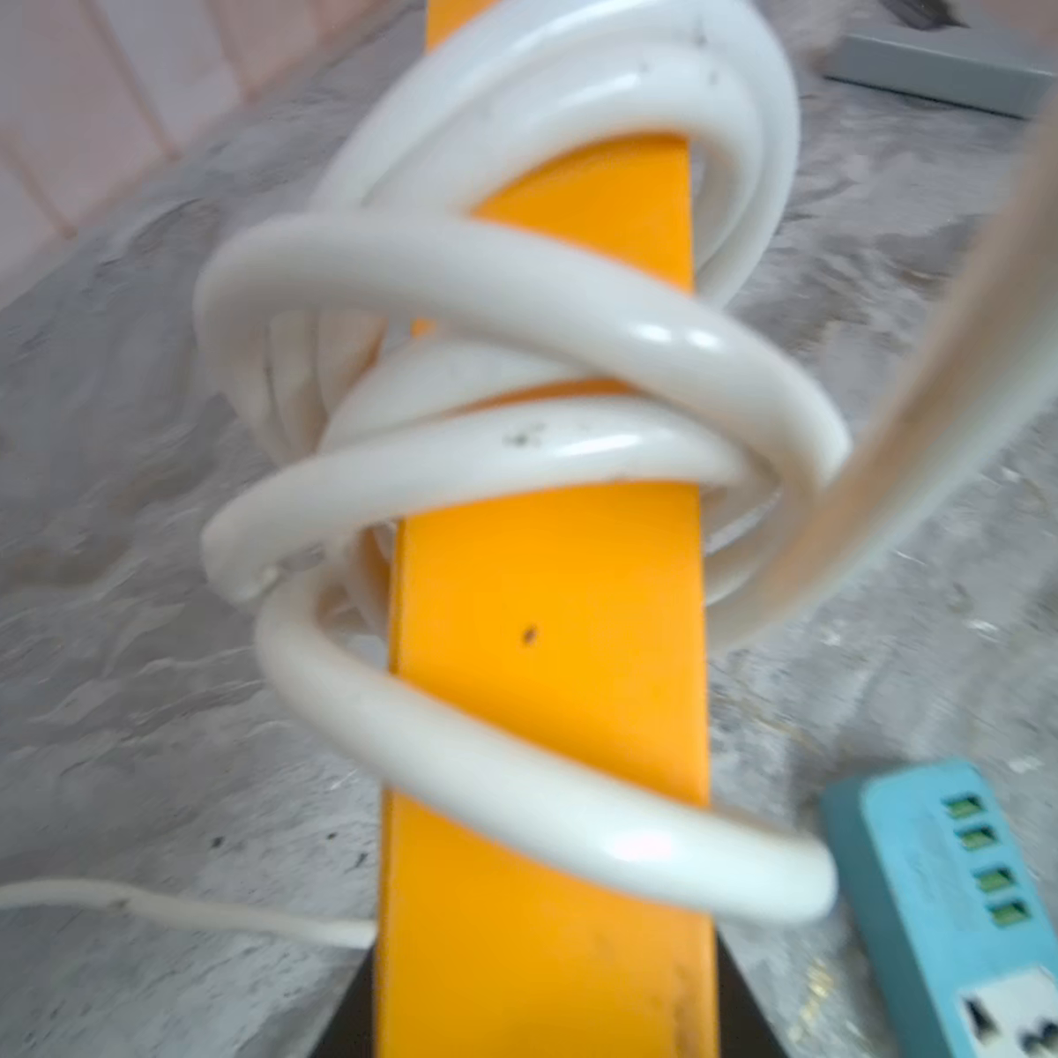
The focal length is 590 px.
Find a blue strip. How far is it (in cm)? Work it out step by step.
Position in the image: (959, 908)
Edge pixels: (868, 957), (1038, 896)
Size in the image = √((1038 − 868)² + (957 − 896)²) = 181 px
True size ≈ 5.8 cm
Distance = focal length × true size ÷ size in the image = 590 × 5.8 ÷ 181 = 18.9 cm
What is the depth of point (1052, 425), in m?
0.301
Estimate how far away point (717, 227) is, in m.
0.077
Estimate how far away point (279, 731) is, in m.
0.229
